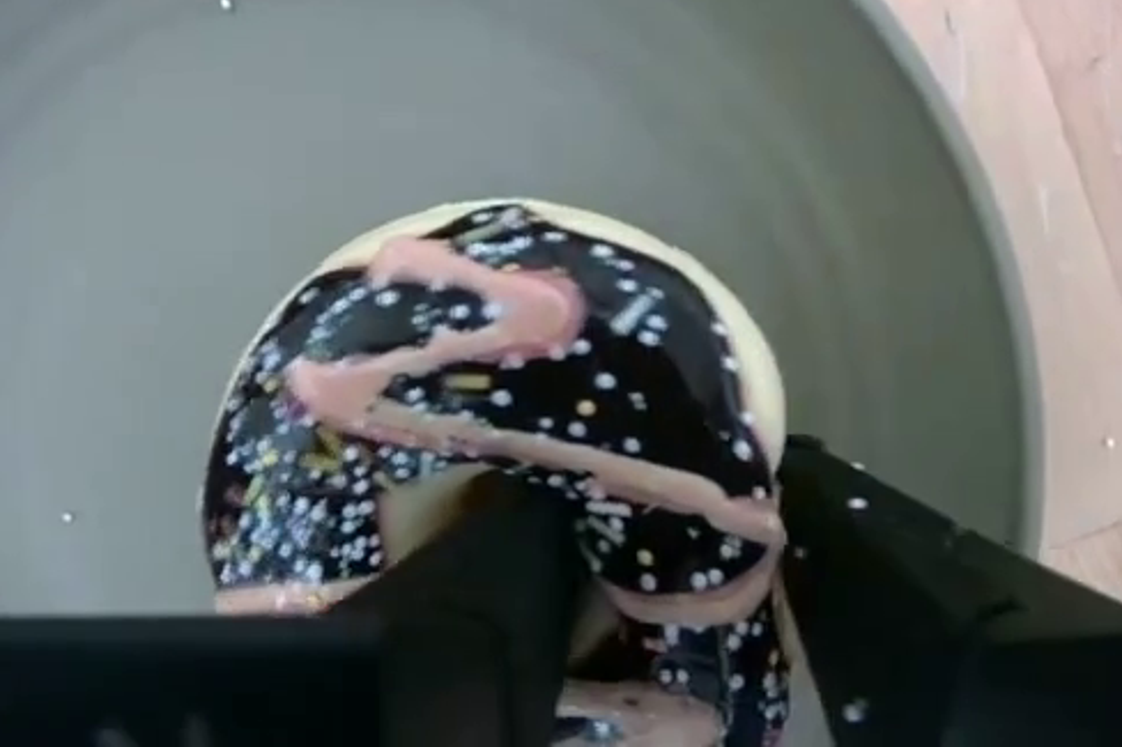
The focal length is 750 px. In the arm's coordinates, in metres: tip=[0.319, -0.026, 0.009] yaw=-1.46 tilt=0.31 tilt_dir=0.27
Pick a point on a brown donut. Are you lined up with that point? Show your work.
Brown donut: at (509, 380)
Spot straight below the gripper: (677, 462)
Gap right in the picture: about -0.019 m
Gap up in the picture: about 0.015 m
Picture right, in the arm's axes = (cos(yaw), sin(yaw)) = (cos(-1.46), sin(-1.46)) = (0.111, -0.994)
Picture up, in the arm's axes = (-sin(yaw), cos(yaw)) = (0.994, 0.111)
Move = gap right * picture right + gap up * picture up = -0.019 * (0.111, -0.994) + 0.015 * (0.994, 0.111) = (0.013, 0.021) m
Target = tip + move = (0.319, -0.026) + (0.013, 0.021) = (0.332, -0.005) m
Length of the move = sqrt(0.013^2 + 0.021^2) = 0.025 m
Lined up (within 0.02 m)? 0.025 >= 0.02, so no
